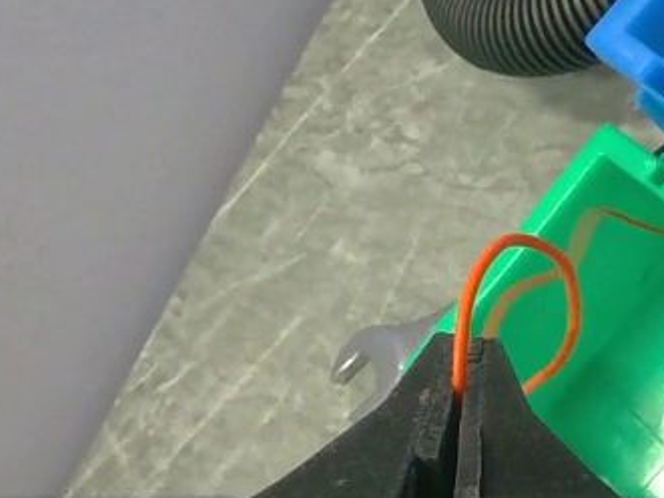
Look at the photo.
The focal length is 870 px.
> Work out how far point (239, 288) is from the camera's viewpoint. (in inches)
22.0 inches
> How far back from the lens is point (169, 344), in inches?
23.2 inches
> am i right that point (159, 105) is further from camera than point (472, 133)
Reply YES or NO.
YES
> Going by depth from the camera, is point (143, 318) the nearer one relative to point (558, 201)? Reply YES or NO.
NO
